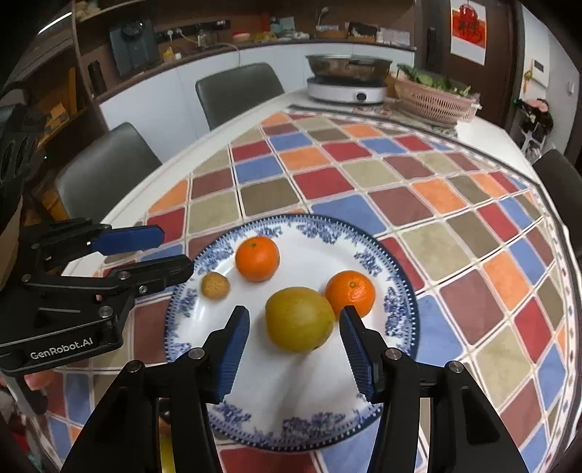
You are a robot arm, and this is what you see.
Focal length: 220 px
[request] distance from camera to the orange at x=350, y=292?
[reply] 15.6 cm.
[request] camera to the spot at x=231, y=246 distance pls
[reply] 22.3 cm.
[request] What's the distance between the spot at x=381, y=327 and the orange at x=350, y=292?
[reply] 4.3 cm.
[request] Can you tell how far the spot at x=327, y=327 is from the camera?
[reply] 14.0 cm.
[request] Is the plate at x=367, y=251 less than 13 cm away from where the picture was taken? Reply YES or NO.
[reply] NO.
